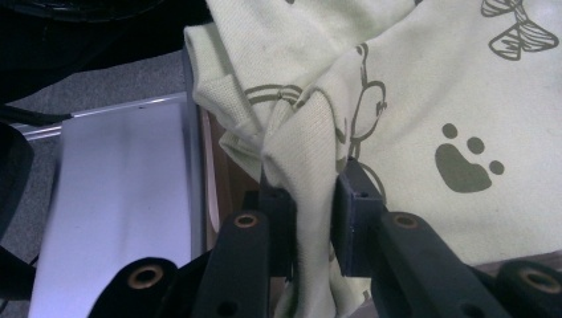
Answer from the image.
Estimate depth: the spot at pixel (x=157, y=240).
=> 20.5 cm.
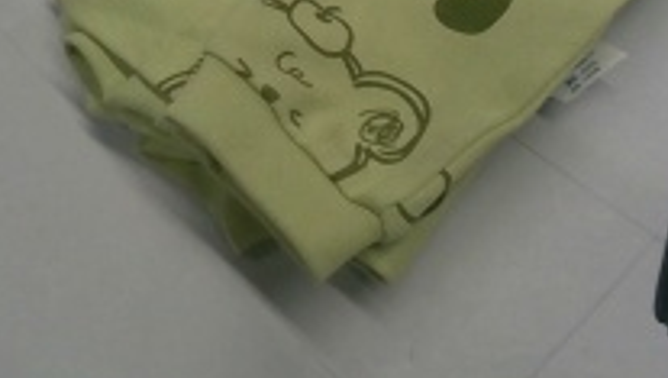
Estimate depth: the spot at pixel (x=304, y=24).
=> 21.0 cm.
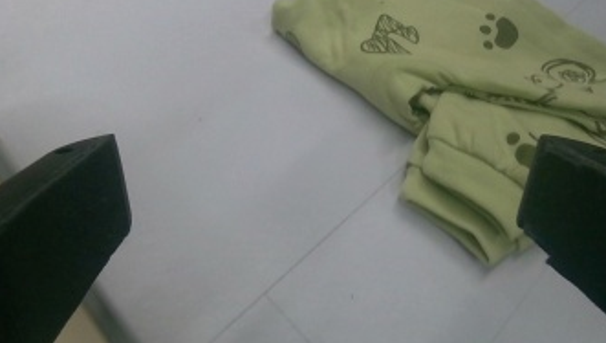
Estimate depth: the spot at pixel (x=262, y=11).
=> 29.1 cm.
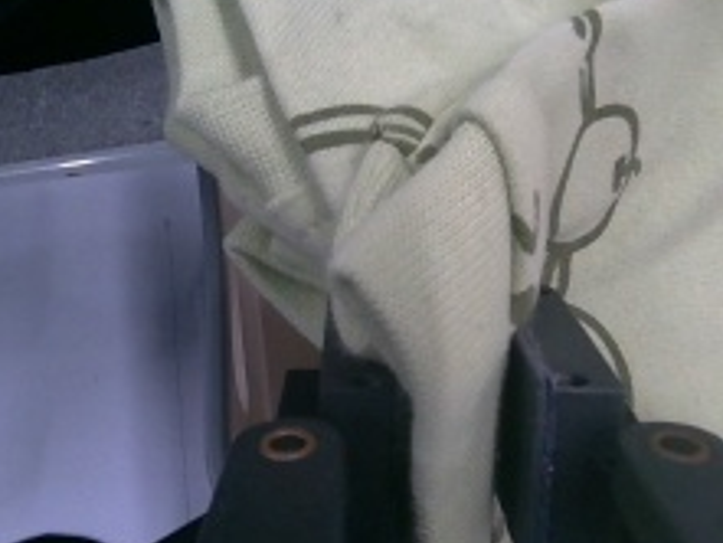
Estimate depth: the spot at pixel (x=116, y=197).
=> 30.5 cm.
